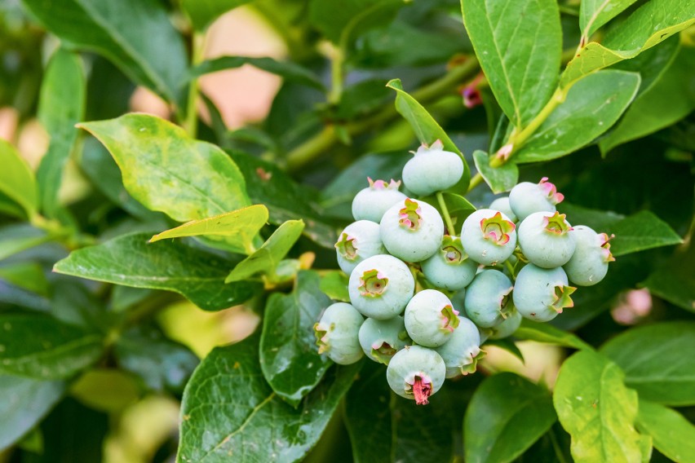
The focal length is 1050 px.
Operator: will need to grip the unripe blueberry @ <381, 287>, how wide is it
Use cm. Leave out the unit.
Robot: 1.2
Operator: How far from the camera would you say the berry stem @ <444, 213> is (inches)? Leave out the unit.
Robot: 8.2
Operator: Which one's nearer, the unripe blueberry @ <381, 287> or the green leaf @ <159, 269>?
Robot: unripe blueberry
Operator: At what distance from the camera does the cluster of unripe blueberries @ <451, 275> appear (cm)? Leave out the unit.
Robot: 19.6
